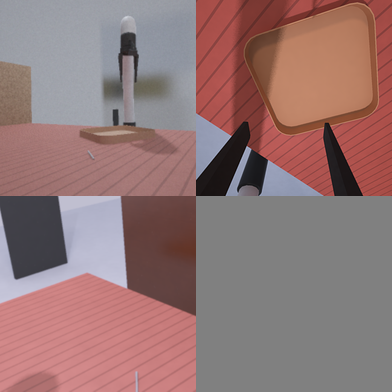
(1) What is the distance between the tray located at column 317, row 69 and pixel column 200, row 125, measured point to point, in cm? A rough figure will do. Reply in plain English.
Solution: As the crow flies, the tray located at column 317, row 69 to pixel column 200, row 125 is 119 cm.
(2) Estimate how far from the lens the tray located at column 317, row 69 is. Use cm. A rough figure will do. Reply in plain English.
Solution: From the viewpoint of this photo, the tray located at column 317, row 69 is 34 cm away.
(3) For the log: distance between pixel column 328, row 184 and pixel column 268, row 105, in cm? A rough figure will do. Reply in plain English.
Solution: Pixel column 328, row 184 and pixel column 268, row 105 are 41 cm apart.
(4) how far is it pixel column 294, row 146 to pixel column 268, row 172
Use cm. A rough figure will do. Reply in plain English.
Solution: Going straight from pixel column 294, row 146 to pixel column 268, row 172 covers 115 cm.
(5) How far is pixel column 288, row 16 located from pixel column 205, row 88, in cm? A rough figure will do. Reply in plain English.
Solution: Taking depth into account, pixel column 288, row 16 and pixel column 205, row 88 are 27 cm apart.
(6) From where this photo was taken, how far away is pixel column 200, row 125, in cm? A rough figure will do. Reply in plain English.
Solution: Relative to the camera, pixel column 200, row 125 sits at a depth of 116 cm.
(7) Am I right that pixel column 288, row 16 is closer to the camera than pixel column 294, row 146, or not?
Solution: Yep.
